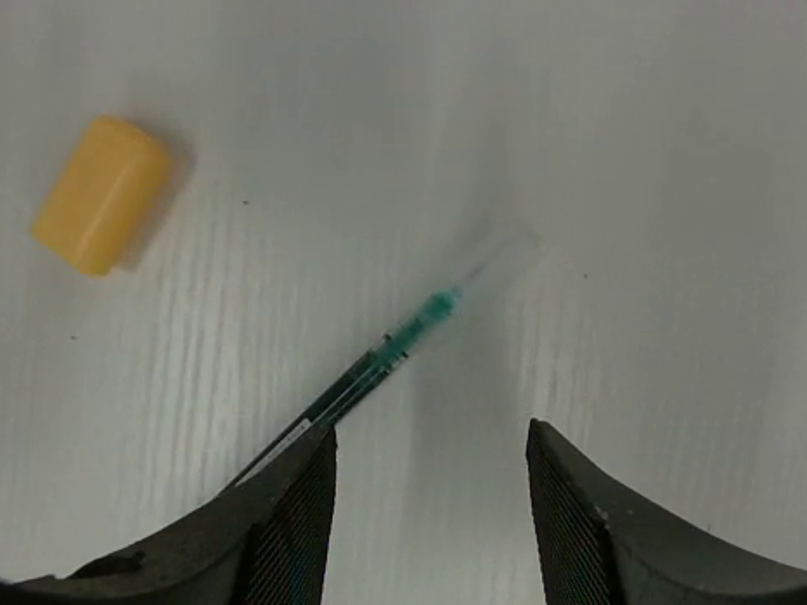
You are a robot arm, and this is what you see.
### What is the maximum extent of the orange cap? Use centimeters.
Roughly 4.0 centimeters.

